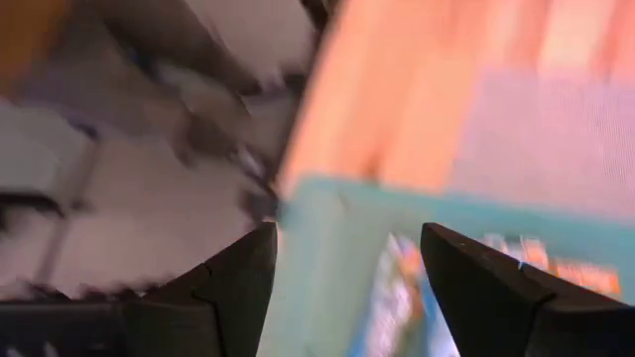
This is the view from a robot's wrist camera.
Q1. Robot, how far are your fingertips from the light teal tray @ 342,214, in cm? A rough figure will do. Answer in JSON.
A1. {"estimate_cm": 18}

